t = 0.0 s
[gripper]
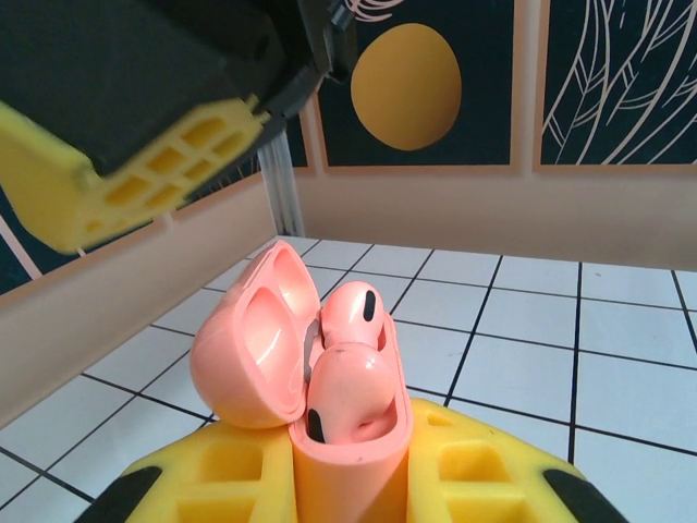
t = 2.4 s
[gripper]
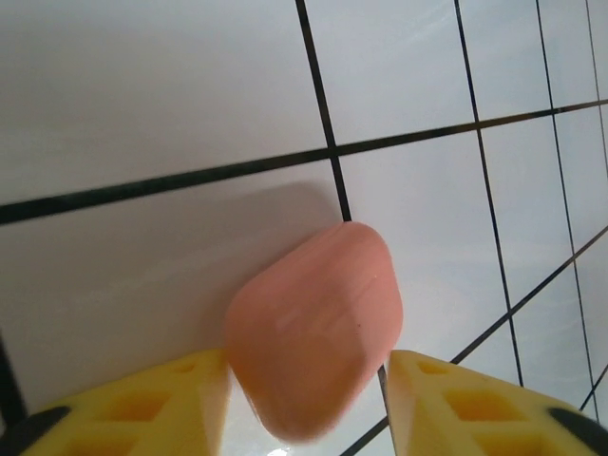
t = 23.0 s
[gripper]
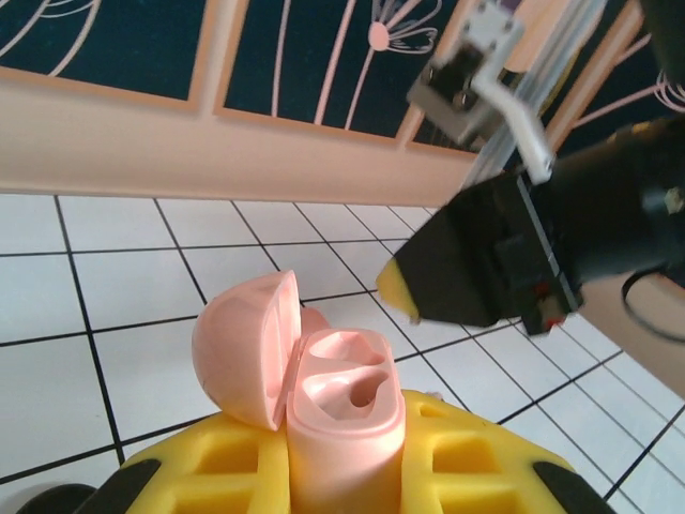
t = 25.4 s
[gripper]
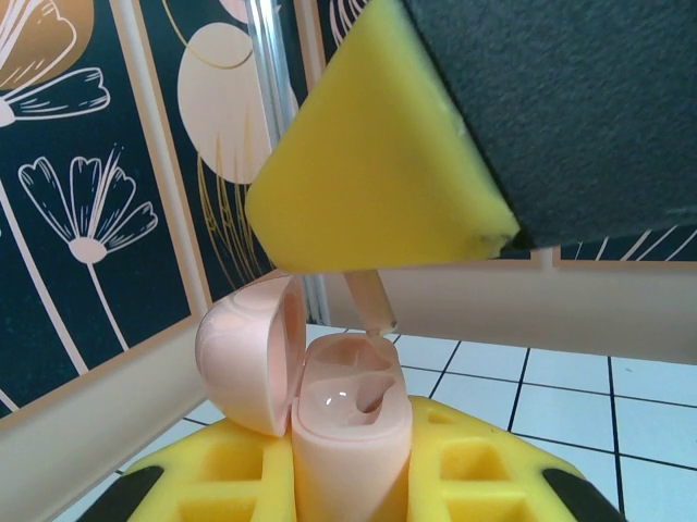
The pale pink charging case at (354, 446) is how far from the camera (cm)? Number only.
6.1
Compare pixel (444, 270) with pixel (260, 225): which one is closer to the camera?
pixel (260, 225)
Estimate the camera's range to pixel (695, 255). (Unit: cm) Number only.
55.6
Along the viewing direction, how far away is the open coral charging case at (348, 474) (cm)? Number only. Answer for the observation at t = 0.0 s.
6.4
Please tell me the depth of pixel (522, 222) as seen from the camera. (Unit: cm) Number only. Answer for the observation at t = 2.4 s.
21.2
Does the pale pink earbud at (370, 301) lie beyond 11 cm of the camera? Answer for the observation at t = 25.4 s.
no
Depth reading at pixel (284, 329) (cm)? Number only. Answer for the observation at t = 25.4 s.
8.2
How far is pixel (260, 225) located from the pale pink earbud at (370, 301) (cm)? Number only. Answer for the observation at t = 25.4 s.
2.5
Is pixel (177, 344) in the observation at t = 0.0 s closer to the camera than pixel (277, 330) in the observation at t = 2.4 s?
no
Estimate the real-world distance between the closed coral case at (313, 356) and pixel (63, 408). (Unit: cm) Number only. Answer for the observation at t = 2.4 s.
5.2
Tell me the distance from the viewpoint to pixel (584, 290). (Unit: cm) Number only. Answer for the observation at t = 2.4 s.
26.7
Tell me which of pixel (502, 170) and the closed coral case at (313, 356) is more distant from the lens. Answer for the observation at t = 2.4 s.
pixel (502, 170)
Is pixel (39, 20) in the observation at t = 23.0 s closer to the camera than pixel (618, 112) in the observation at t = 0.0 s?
yes
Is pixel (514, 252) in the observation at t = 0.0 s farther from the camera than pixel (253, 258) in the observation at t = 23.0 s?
yes
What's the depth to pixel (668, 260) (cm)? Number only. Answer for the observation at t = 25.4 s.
57.1
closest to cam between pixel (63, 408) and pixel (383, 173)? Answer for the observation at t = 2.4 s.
pixel (63, 408)
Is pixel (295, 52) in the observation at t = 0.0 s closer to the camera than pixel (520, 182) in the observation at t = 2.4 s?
yes
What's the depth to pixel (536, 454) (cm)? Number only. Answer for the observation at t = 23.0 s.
6.4
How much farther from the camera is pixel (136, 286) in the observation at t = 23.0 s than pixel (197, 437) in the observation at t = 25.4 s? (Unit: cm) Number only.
31.5
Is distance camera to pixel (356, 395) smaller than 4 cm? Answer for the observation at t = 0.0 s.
no
